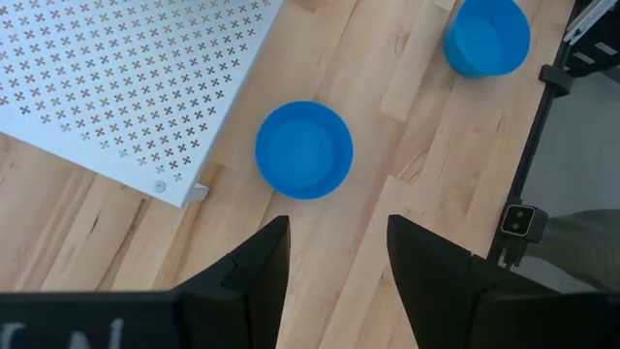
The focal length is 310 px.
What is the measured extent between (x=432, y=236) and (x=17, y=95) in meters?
0.323

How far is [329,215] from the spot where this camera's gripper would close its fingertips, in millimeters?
323

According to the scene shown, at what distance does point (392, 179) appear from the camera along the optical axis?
0.450 metres

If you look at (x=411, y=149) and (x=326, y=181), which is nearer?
(x=326, y=181)

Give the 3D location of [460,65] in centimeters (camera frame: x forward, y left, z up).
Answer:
(45.2, -21.5, 16.3)

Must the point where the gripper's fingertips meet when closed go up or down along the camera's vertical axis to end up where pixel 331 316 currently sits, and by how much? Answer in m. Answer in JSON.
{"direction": "down", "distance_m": 0.171}

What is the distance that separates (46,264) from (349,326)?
1.258ft

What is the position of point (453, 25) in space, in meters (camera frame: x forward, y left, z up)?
(0.435, -0.198, 0.212)

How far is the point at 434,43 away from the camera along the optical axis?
47.0 cm

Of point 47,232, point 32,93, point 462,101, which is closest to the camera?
point 32,93

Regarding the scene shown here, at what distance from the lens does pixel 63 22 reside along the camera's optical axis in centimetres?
25.6

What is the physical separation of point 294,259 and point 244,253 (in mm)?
356

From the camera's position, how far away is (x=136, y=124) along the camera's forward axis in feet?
0.862

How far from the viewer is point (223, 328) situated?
4.8 centimetres

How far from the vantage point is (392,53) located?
45.6 cm

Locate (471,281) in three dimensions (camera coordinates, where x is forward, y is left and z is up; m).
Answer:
(0.062, -0.032, -0.021)

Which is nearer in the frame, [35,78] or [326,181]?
[35,78]

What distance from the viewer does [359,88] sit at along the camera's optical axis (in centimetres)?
44.5

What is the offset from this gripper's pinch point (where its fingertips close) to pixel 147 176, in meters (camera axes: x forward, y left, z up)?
(0.153, 0.149, 0.020)

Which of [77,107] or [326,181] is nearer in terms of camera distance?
[77,107]

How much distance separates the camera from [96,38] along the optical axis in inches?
10.23

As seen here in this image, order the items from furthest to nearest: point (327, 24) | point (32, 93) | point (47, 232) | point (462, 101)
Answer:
point (462, 101) → point (327, 24) → point (47, 232) → point (32, 93)

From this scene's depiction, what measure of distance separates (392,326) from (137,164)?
0.388 m

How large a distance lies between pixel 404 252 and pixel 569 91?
23.31 inches

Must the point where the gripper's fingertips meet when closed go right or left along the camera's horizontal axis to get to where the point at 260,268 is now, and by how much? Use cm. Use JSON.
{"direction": "left", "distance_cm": 2.1}

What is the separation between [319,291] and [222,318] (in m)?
0.401

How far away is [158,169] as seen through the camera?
264mm
